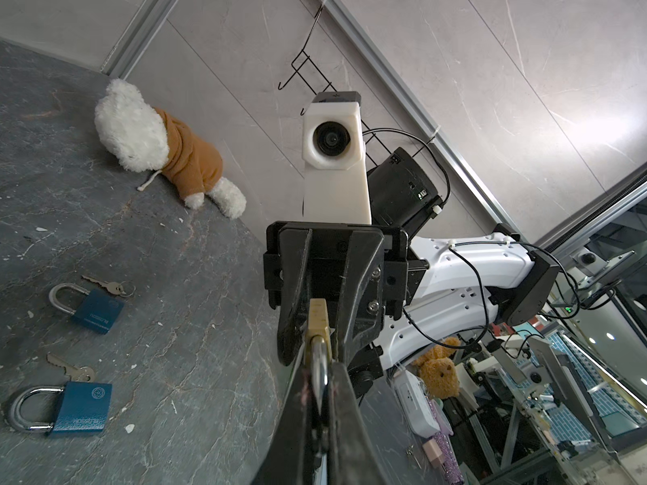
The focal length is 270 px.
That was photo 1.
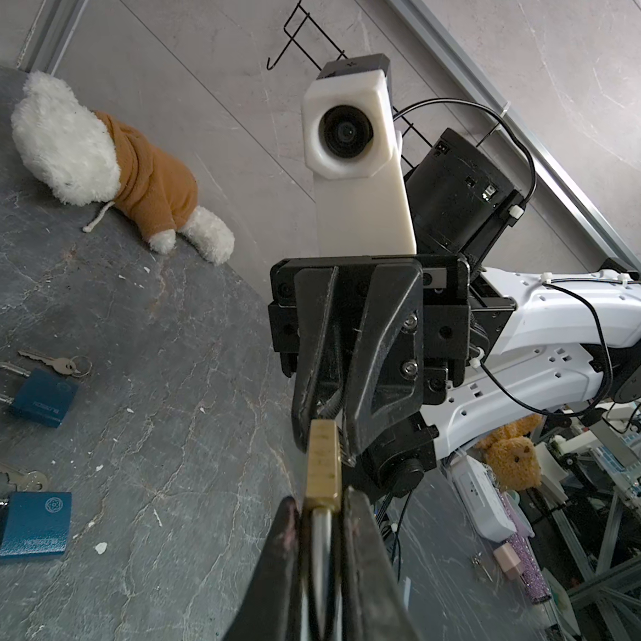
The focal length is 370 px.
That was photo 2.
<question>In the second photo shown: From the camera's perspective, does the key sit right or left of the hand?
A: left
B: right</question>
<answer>A</answer>
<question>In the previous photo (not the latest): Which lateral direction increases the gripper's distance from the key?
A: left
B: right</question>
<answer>B</answer>
